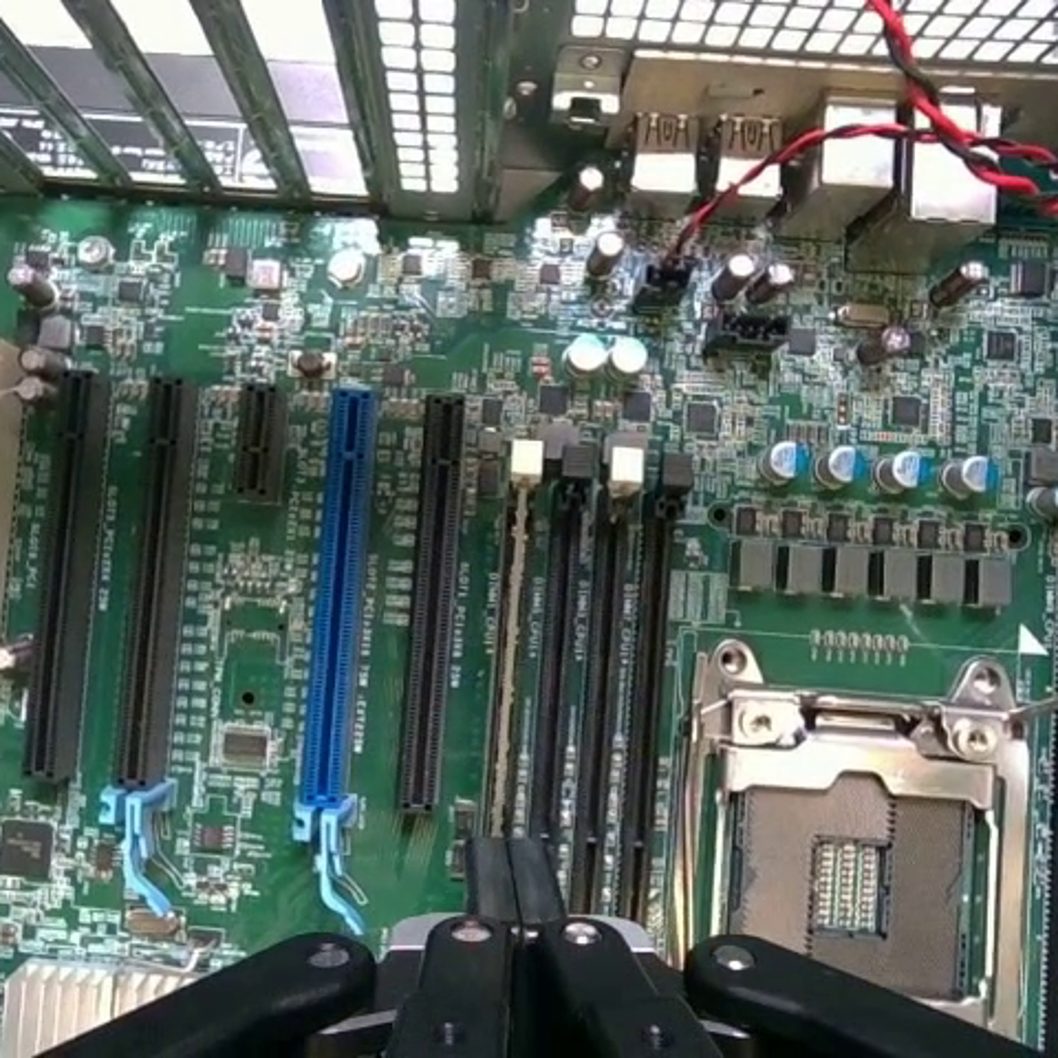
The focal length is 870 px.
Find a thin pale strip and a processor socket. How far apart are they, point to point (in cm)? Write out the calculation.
Thin pale strip: pixel (510, 640), depth ≈ 19.3 cm
Processor socket: pixel (851, 849), depth ≈ 18.9 cm
Gap in the image plane ≈ 8.8 cm
Depth gap = 19.3 - 18.9 = 0.4 cm
Straight-line distance = √(gap in the image plane² + depth gap²) = √(8.8² + 0.4²) = 8.8 cm
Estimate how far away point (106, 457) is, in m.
0.198
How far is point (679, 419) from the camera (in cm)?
19.7
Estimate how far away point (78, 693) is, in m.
0.193
